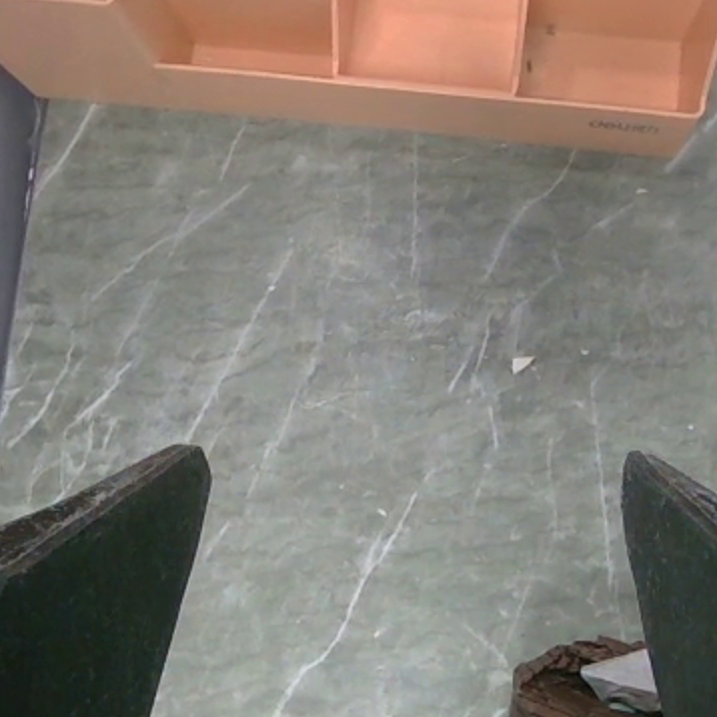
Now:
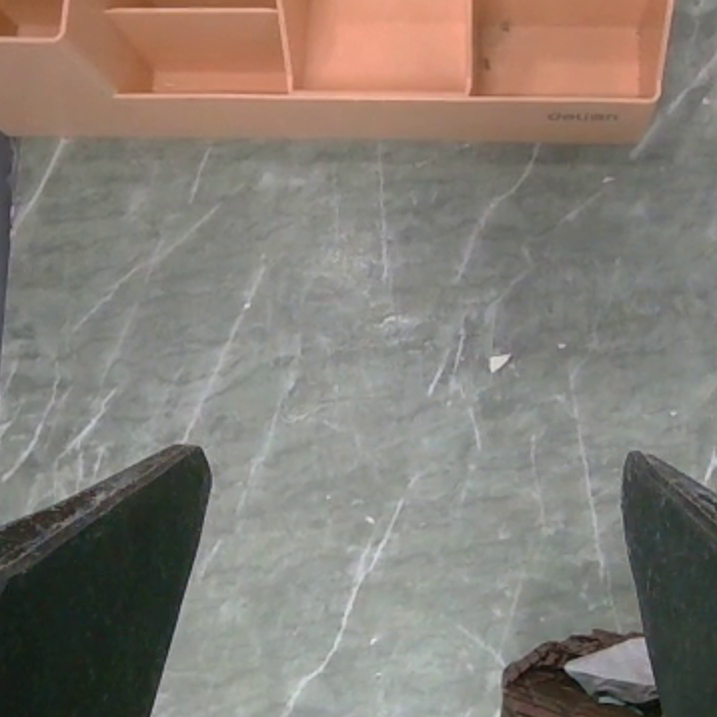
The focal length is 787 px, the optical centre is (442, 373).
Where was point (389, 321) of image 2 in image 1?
[414, 314]
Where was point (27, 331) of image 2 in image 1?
[43, 296]
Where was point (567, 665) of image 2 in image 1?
[583, 670]
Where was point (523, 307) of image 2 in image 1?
[549, 311]
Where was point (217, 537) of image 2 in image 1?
[226, 519]
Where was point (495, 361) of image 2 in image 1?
[518, 362]
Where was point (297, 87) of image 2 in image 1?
[341, 72]
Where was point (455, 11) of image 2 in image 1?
[508, 10]
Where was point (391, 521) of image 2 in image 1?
[403, 515]
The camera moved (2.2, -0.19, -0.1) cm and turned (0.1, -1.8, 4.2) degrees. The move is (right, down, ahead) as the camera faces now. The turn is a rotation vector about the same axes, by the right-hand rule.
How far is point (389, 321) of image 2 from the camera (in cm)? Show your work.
Same point in image 1: (414, 314)
Lens distortion: small
Corrected for the turn = (414, 314) rotated by (-0.1, 1.8, -4.2) degrees = (435, 317)
Parallax in x = 435 - 389 = 46 px
Pixels from centre = 435 - 442 = -7 px
Depth = (focal length * move right - pixels from centre * move ahead) / parallax = (787 * 2.2 - (-7) * (-0.1)) / 46 = (1731.4 - 0.7) / 46 = 1730.7 / 46 = 37.6 cm
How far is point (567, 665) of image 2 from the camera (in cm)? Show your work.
Same point in image 1: (583, 670)
Lens distortion: small
Corrected for the turn = (583, 670) rotated by (-0.1, 1.8, -4.2) degrees = (630, 661)
Parallax in x = 630 - 567 = 63 px
Pixels from centre = 630 - 442 = 188 px
Depth = (focal length * move right - pixels from centre * move ahead) / parallax = (787 * 2.2 - 188 * (-0.1)) / 63 = (1731.4 - (-18.8)) / 63 = 1750.2 / 63 = 27.8 cm
